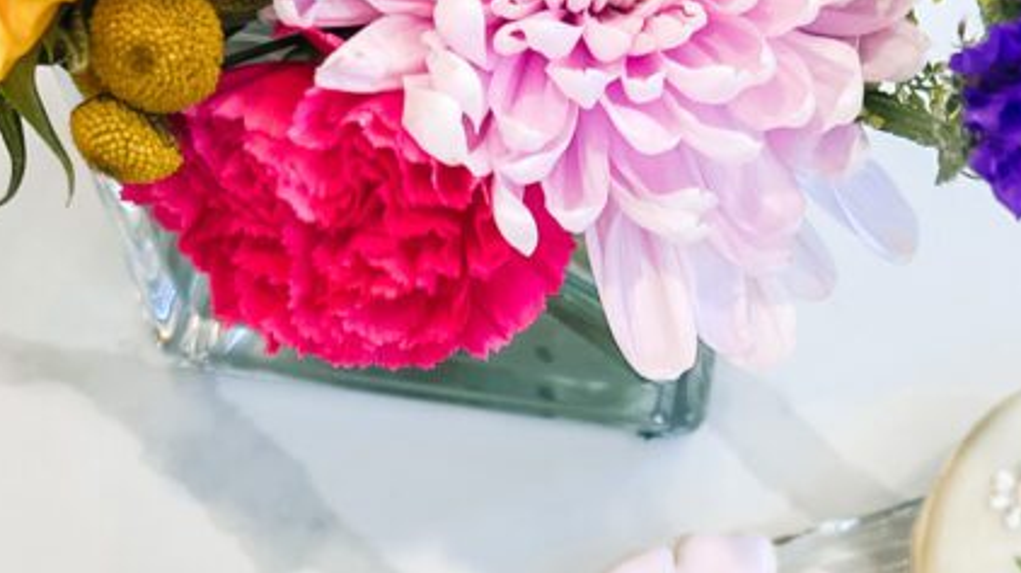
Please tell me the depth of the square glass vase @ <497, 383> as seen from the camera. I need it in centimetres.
50.3 centimetres
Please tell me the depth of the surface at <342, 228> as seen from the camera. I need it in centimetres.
35.8 centimetres
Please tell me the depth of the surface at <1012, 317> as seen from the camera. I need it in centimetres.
52.0 centimetres
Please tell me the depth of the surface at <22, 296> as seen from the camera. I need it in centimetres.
52.1 centimetres
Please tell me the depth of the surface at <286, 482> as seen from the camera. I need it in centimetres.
50.9 centimetres
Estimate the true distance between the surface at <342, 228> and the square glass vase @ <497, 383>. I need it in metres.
0.147 metres
